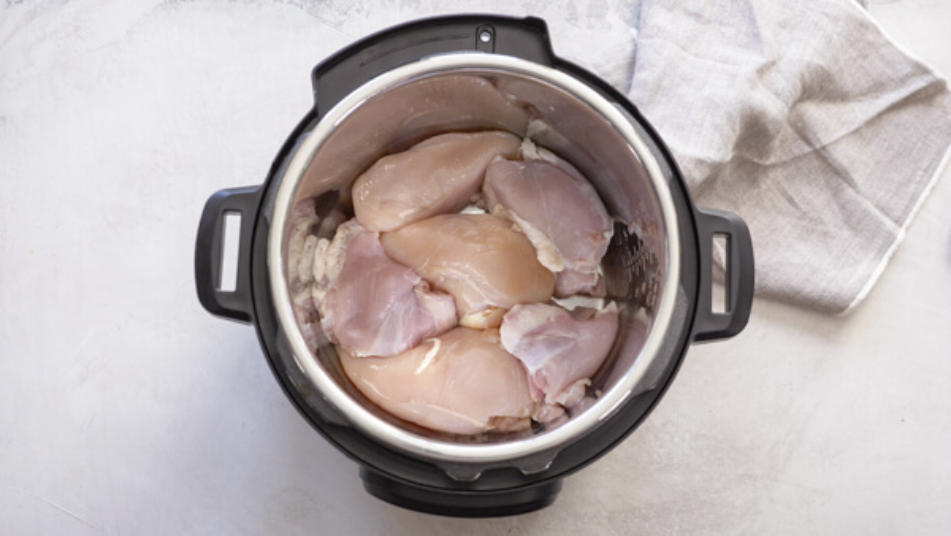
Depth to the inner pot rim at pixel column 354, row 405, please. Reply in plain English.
The distance between the camera and the inner pot rim at pixel column 354, row 405 comes out to 604 mm.

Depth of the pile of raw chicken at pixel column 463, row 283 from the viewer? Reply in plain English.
Along the camera's viewing axis, the pile of raw chicken at pixel column 463, row 283 is 698 mm out.

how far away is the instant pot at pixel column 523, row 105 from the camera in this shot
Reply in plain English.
From where the picture was taken, the instant pot at pixel column 523, row 105 is about 673 mm away.

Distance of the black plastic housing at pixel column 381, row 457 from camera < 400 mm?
no

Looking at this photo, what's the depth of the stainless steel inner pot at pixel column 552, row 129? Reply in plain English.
The camera is separated from the stainless steel inner pot at pixel column 552, row 129 by 687 mm.

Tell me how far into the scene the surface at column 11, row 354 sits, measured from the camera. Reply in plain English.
Looking through the camera, the surface at column 11, row 354 is about 785 mm away.

